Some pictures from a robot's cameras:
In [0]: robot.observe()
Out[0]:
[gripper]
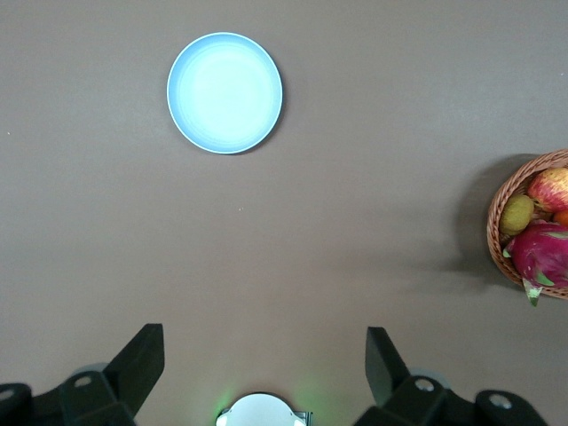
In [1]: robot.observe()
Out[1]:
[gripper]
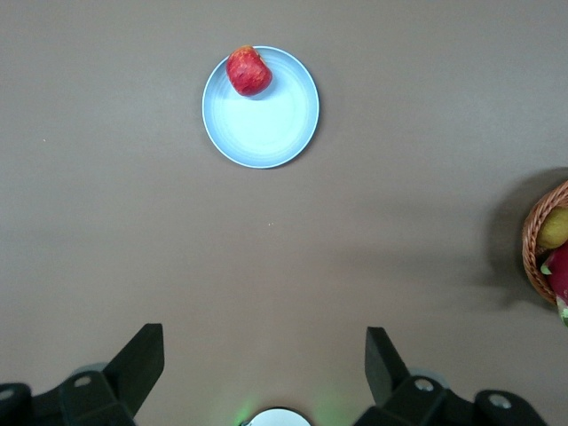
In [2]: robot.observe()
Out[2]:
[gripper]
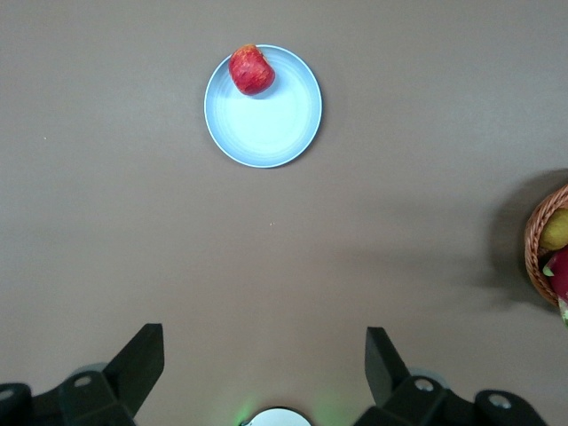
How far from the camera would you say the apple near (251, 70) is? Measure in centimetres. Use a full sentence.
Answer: The depth of the apple near (251, 70) is 51.9 centimetres.
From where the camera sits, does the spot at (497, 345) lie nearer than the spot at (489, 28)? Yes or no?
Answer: No.
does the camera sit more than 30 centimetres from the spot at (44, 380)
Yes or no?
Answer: Yes.
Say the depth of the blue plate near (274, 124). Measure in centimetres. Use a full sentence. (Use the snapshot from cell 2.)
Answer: The blue plate near (274, 124) appears at a camera distance of 59.3 centimetres.
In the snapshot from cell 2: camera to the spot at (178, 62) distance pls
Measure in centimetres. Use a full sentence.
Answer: From the lens, the spot at (178, 62) is about 59.2 centimetres away.
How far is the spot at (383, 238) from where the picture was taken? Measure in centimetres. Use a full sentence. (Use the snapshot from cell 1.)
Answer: The estimated depth of the spot at (383, 238) from the camera is 62.6 centimetres.
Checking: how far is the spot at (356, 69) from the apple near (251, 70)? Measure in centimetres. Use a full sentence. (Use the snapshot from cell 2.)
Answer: The actual distance between the spot at (356, 69) and the apple near (251, 70) is close to 18.1 centimetres.
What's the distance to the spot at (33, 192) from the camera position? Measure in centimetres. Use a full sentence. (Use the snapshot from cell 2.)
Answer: Seen from the camera, the spot at (33, 192) lies at a depth of 65.8 centimetres.
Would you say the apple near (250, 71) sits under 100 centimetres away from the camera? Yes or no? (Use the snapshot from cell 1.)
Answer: Yes.
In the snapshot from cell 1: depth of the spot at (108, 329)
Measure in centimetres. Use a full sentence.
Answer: The spot at (108, 329) appears at a camera distance of 70.3 centimetres.
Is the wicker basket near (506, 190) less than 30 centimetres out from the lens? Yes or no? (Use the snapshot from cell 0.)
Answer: No.
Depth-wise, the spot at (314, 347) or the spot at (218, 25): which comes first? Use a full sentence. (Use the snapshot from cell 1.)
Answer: In the comparison between the spot at (314, 347) and the spot at (218, 25), the closer to the camera is the spot at (218, 25).
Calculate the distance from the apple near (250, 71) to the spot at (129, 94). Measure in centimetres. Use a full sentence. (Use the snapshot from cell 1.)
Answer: The estimated distance from the spot at (129, 94) to the apple near (250, 71) is 24.1 centimetres.
